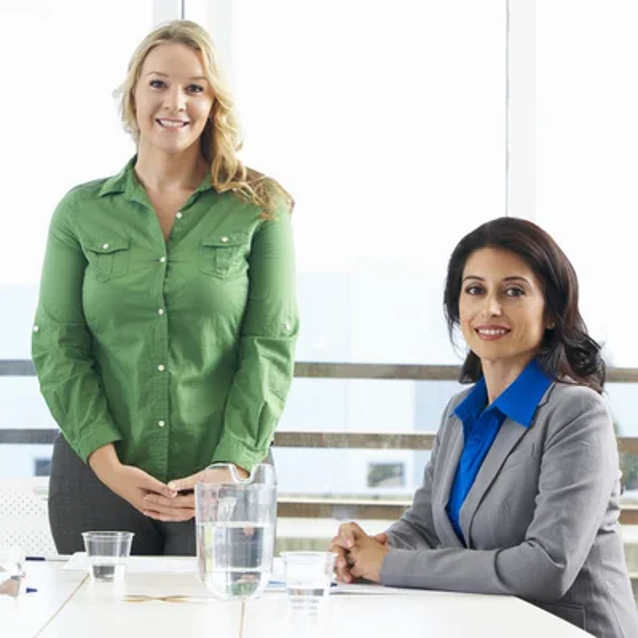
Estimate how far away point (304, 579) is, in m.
3.01
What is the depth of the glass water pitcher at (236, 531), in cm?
300.0
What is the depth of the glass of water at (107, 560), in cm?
319.5
